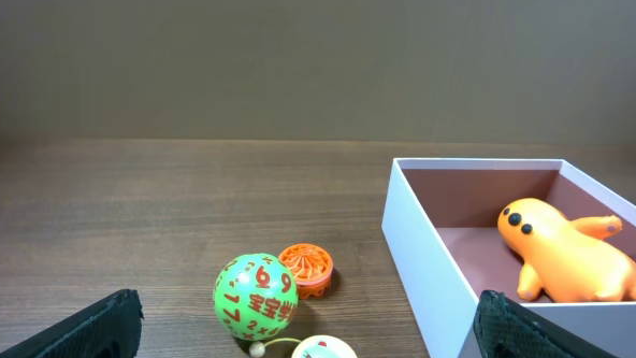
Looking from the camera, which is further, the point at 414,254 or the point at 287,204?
the point at 287,204

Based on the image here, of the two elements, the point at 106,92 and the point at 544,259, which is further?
the point at 106,92

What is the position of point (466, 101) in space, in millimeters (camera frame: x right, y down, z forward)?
(262, -136, 619)

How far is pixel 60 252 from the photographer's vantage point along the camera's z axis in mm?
352

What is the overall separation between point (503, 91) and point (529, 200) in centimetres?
32.2

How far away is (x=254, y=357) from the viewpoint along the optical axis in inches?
10.13

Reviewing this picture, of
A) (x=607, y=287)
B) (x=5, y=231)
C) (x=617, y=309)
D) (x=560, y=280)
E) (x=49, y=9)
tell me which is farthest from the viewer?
(x=49, y=9)

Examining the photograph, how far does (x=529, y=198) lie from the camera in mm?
401

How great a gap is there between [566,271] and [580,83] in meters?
0.466

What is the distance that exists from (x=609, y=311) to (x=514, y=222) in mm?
146

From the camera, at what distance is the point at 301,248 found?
34.3cm

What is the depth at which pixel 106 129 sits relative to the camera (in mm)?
605

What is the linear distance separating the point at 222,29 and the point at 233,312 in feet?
1.462

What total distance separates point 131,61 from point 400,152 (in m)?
0.466

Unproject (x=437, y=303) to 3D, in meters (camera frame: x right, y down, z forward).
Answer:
(0.089, 0.093, 0.258)

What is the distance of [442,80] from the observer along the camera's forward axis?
23.53 inches

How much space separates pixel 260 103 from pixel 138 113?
0.699 ft

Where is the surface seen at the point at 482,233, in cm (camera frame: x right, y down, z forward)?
(19.3, 6.4, 41.1)

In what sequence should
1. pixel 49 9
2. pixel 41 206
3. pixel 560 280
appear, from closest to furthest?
pixel 560 280
pixel 41 206
pixel 49 9

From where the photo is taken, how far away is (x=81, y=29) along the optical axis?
525 millimetres

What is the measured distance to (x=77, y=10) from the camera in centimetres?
51.1

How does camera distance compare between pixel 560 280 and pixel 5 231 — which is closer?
pixel 560 280

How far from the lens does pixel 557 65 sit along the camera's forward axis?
23.42 inches
